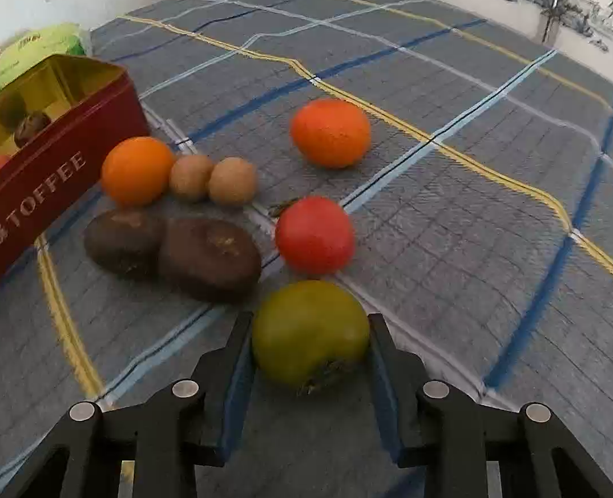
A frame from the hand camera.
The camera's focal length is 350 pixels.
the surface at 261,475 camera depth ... 10.0 cm
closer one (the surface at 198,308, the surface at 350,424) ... the surface at 350,424
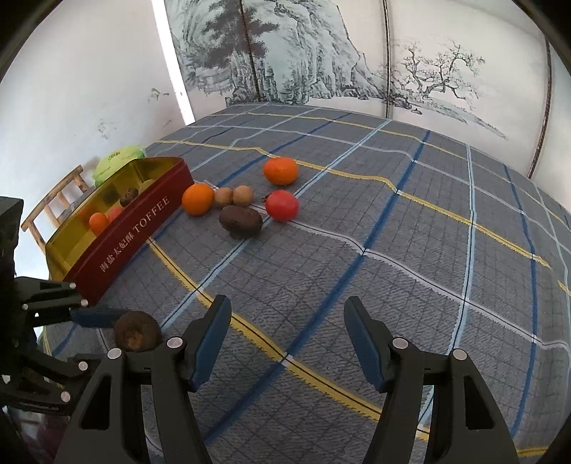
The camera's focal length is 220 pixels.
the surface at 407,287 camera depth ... 15.1 cm
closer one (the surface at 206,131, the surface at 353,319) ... the surface at 353,319
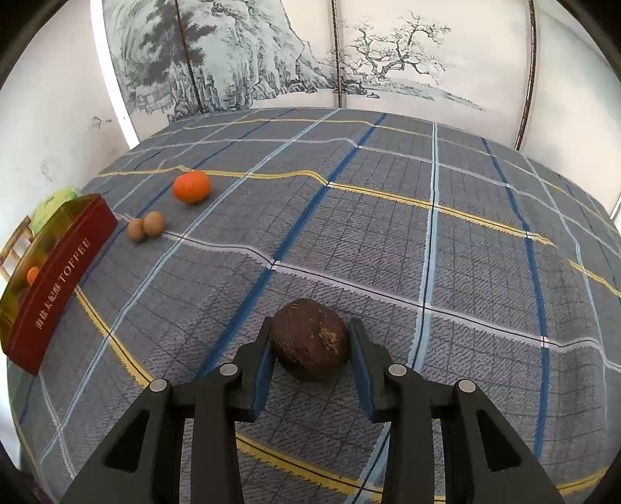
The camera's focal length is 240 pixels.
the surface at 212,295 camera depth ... 14.9 cm
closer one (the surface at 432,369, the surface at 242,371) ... the surface at 242,371
